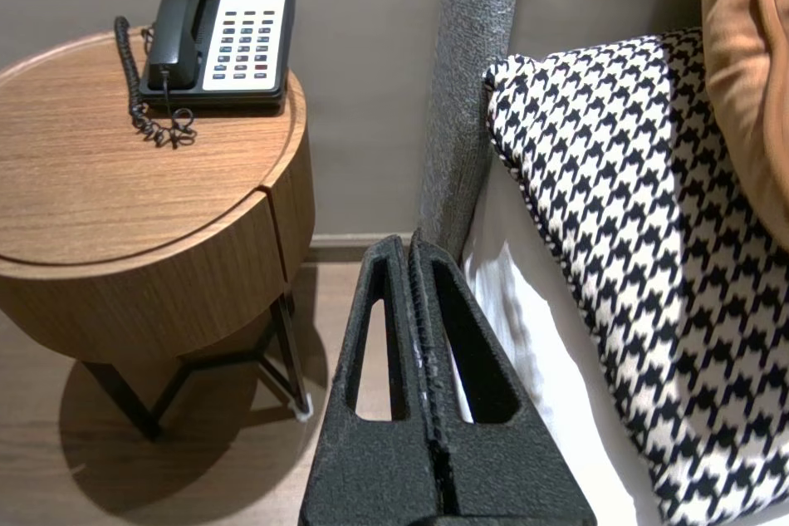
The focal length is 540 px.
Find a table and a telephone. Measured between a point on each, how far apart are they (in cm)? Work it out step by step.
Table: pixel (88, 179), depth ≈ 51.6 cm
Telephone: pixel (221, 42), depth ≈ 58.5 cm
Gap across the image ≈ 19.8 cm
Depth gap = 58.5 - 51.6 = 6.9 cm
Total distance = sqrt(gap across the image^2 + depth gap^2) = sqrt(19.8^2 + 6.9^2) = 21.0 cm
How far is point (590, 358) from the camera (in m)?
0.376
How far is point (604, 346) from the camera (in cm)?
33.3
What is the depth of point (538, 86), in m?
0.448
